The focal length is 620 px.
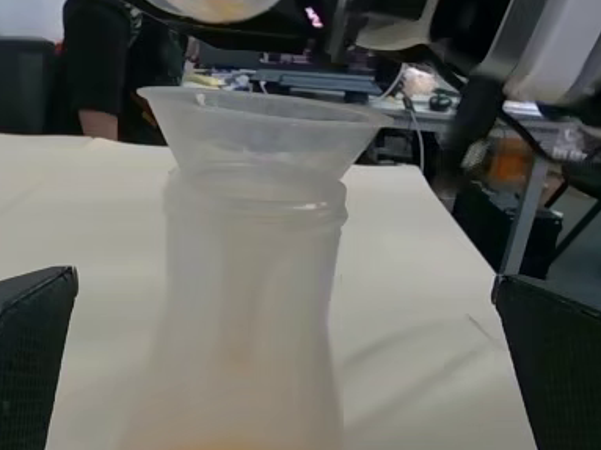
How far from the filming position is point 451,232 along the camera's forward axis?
591 mm

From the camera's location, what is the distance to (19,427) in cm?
7.0

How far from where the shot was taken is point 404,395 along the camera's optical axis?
31.7cm

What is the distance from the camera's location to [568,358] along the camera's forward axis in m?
0.08

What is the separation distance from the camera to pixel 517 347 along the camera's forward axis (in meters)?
0.10

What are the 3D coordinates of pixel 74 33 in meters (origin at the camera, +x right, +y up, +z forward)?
(-0.337, 0.286, 0.905)

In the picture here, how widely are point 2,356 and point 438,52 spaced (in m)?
0.17

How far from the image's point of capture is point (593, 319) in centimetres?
7.9

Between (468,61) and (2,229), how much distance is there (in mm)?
400

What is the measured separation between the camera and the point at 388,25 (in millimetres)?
189

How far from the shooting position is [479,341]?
0.39 m

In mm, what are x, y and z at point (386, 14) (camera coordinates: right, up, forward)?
(24, 61, 185)

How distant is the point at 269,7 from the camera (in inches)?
6.48

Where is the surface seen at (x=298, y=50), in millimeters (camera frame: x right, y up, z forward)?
(-1, 53, 193)
